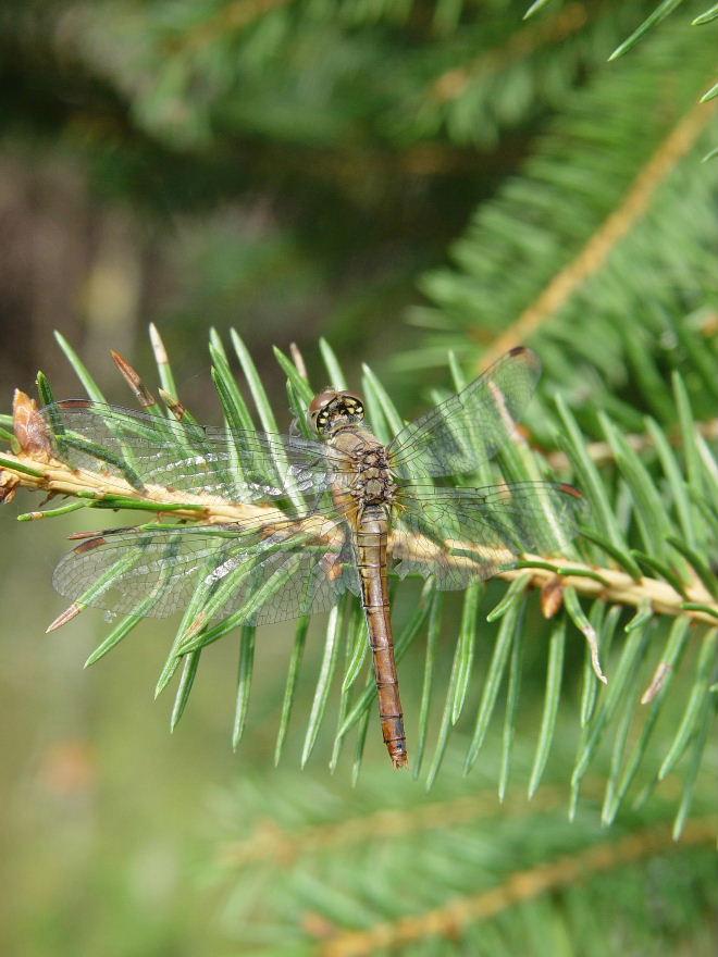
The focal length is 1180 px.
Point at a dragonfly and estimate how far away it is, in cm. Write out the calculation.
Position in the image: (314, 512)
Edges: (84, 534), (580, 495)
Size in pixels = √((580 − 84)² + (534 − 495)²) = 498 px
Actual size ≈ 4.6 cm
Depth = focal length × actual size ÷ size in pixels = 1180 × 4.6 ÷ 498 = 10.9 cm
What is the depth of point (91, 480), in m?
0.10
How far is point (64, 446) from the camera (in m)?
0.10
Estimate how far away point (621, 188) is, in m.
0.15
